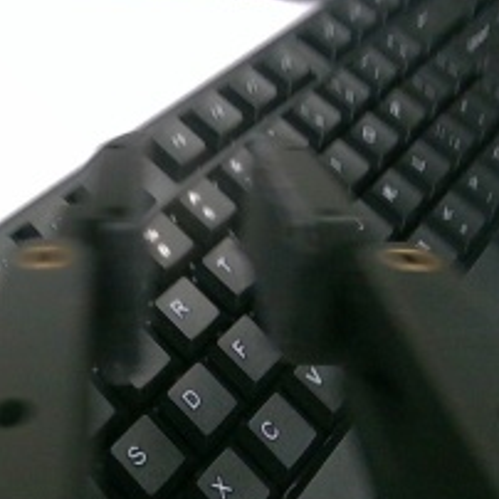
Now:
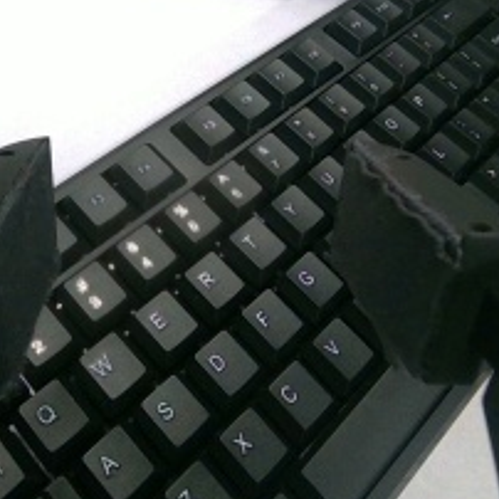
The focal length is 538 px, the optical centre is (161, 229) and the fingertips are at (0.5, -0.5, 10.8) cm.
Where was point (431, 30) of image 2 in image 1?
[406, 35]
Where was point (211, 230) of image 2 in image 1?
[183, 254]
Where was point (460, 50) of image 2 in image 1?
[436, 55]
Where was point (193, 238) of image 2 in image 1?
[164, 263]
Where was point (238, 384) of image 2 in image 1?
[215, 421]
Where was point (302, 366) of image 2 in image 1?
[283, 398]
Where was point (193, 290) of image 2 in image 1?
[166, 319]
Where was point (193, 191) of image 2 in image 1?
[164, 212]
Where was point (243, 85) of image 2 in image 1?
[215, 97]
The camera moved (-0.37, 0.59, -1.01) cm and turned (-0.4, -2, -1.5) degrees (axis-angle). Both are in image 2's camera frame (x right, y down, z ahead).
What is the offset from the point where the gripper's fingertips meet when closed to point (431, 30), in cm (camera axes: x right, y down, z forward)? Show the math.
In image 1: (406, 35)
Lens distortion: small
With the camera's turn undone = (406, 35) rotated by (0.4, 2, 1.5) degrees = (435, 34)
Parallax in x = 435 - 431 = 4 px, too small to triangulate
Estimated depth ≈ 22.0 cm
Right of the camera = (x - centre x) * depth / focal length = (431 - 161) * 22.0 / 538 = 11.0 cm
Down from the camera = (y - centre y) * depth / focal length = (30 - 229) * 22.0 / 538 = -8.1 cm
From the fingertips = (right, down, depth) - fingertips = (11.0, -8.1, 22.0) - (0.5, -0.5, 10.8) = (10.5, -7.6, 11.2) cm
Would the fingertips close on that exact spot? no
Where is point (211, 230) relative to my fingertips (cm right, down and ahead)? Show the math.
In image 1: (183, 254)
Lens distortion: small
With the camera's turn undone = (183, 254) rotated by (0.4, 2, 1.5) degrees = (201, 251)
Parallax in y = 251 - 230 = 21 px
Pixels from centre = 251 - 229 = 22 px
Depth = (focal length * move down - pixels from centre * move ahead) / parallax = (538 * 0.59 - 22 * (-1.01)) / 21 = (317.42 - (-22.22)) / 21 = 339.64 / 21 = 16.2 cm
Right of the camera = (x - centre x) * depth / focal length = (211 - 161) * 16.2 / 538 = 1.5 cm
Down from the camera = (y - centre y) * depth / focal length = (230 - 229) * 16.2 / 538 = 0.0 cm
From the fingertips = (right, down, depth) - fingertips = (1.5, 0.0, 16.2) - (0.5, -0.5, 10.8) = (1.0, 0.5, 5.4) cm
Would the fingertips close on that exact spot? no
